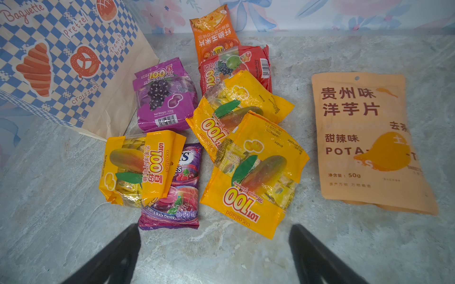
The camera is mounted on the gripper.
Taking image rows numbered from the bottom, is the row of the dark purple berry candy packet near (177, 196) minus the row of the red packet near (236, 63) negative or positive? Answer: negative
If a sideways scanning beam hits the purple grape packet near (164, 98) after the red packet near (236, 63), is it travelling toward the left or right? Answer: left
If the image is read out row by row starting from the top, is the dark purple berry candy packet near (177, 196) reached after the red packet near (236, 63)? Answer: yes
